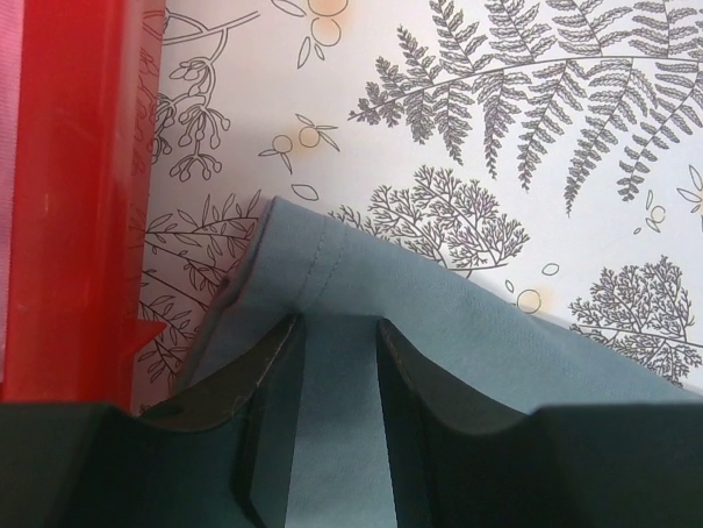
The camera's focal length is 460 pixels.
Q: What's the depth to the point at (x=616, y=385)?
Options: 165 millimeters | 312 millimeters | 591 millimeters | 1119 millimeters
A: 165 millimeters
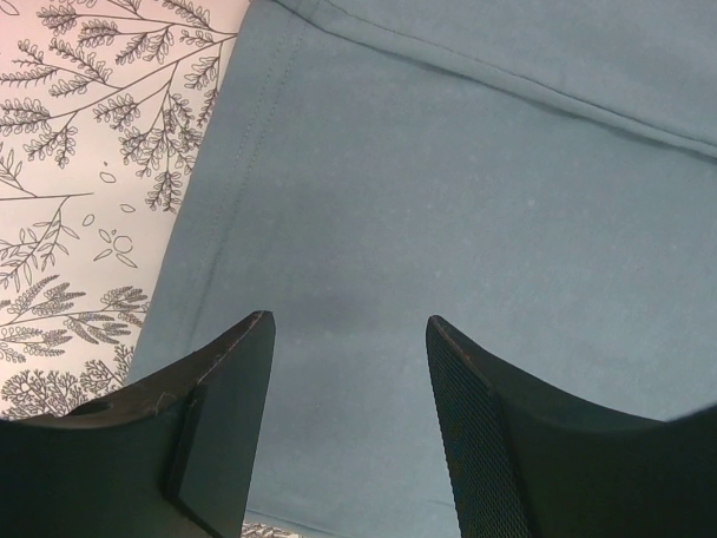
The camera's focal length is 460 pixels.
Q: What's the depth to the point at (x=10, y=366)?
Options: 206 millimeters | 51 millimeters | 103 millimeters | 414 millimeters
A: 206 millimeters
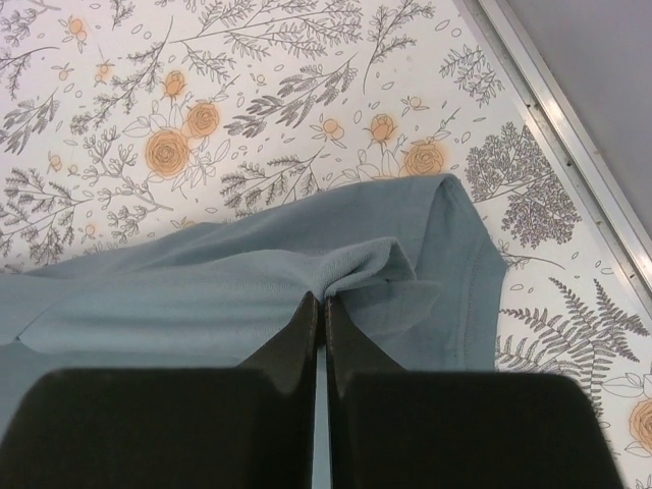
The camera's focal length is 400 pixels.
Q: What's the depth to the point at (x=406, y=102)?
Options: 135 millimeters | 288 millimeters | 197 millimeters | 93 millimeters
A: 288 millimeters
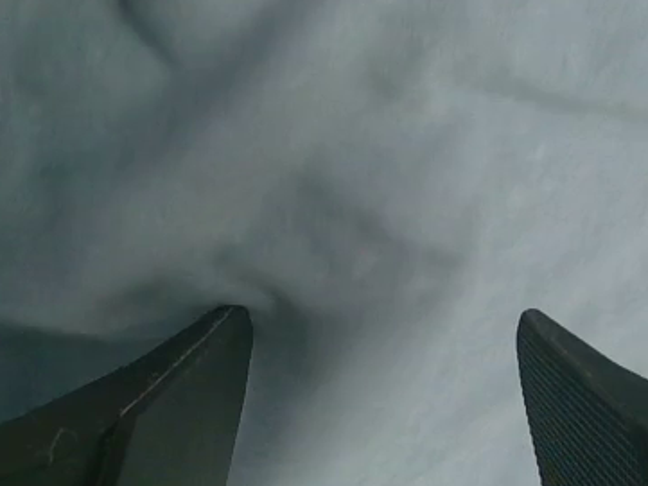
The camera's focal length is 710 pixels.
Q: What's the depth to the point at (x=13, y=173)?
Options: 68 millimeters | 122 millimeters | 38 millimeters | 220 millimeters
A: 122 millimeters
